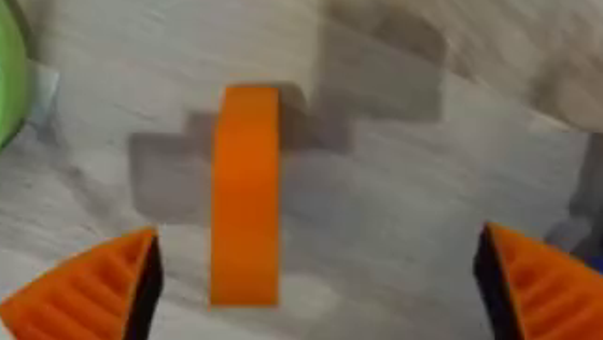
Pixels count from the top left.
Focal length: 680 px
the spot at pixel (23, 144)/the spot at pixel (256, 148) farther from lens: the spot at pixel (23, 144)
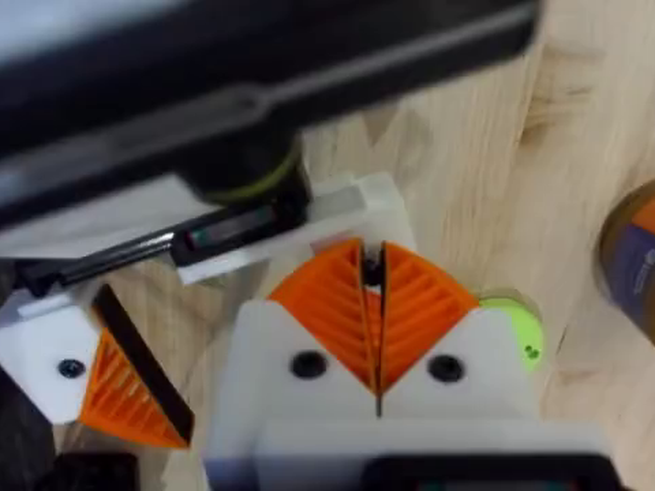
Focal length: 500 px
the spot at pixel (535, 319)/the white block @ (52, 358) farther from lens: the spot at pixel (535, 319)
